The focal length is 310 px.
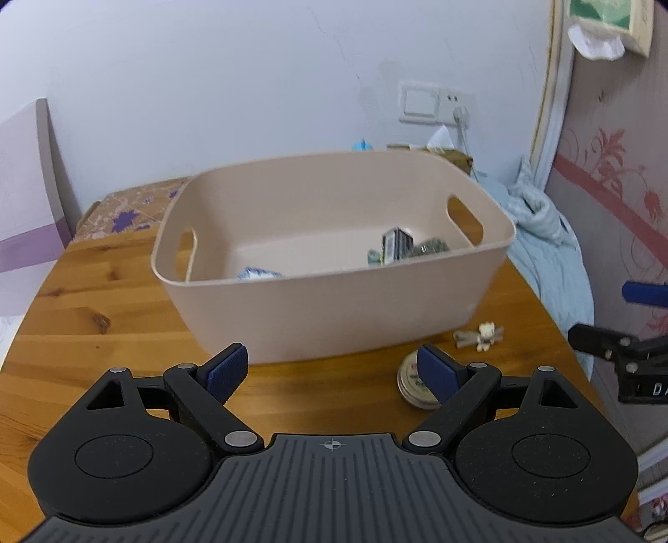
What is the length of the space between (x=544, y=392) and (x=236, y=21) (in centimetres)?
64.3

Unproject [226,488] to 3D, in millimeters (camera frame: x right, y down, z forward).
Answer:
(-19, 39, 45)

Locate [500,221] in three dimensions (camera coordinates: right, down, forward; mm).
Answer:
(151, -48, 250)

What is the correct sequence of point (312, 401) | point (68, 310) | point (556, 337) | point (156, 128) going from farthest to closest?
point (156, 128)
point (68, 310)
point (556, 337)
point (312, 401)

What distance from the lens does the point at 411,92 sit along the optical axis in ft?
1.789

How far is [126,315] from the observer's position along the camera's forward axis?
31.1 centimetres

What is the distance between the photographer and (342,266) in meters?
0.370

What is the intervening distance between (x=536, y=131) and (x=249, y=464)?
0.887 metres

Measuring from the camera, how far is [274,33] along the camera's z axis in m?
0.437

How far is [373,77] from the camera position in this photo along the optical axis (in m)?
0.522

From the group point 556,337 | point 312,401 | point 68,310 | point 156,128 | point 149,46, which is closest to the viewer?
point 312,401

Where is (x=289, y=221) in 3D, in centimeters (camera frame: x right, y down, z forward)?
(-5.5, -6.6, 38.6)

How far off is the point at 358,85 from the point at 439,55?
18.8 cm

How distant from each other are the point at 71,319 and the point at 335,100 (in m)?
0.588

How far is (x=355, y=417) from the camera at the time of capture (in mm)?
237

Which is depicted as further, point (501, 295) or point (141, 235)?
point (141, 235)

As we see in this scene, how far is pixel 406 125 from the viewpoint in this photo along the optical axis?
598 millimetres

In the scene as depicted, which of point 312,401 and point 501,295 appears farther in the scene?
point 501,295

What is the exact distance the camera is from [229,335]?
222 mm

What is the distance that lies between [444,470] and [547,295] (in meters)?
0.497

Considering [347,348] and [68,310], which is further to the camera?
[68,310]

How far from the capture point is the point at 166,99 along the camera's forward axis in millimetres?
478

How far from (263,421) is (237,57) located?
58.3cm
